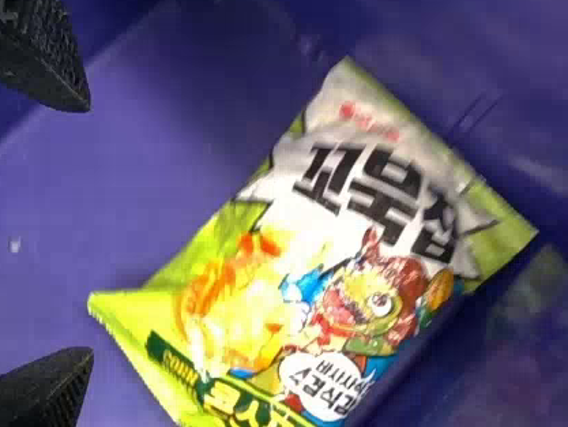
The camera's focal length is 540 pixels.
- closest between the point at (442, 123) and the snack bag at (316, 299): The snack bag at (316, 299).
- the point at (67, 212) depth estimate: 35 cm.
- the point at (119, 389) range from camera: 33 cm.
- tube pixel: Not visible.
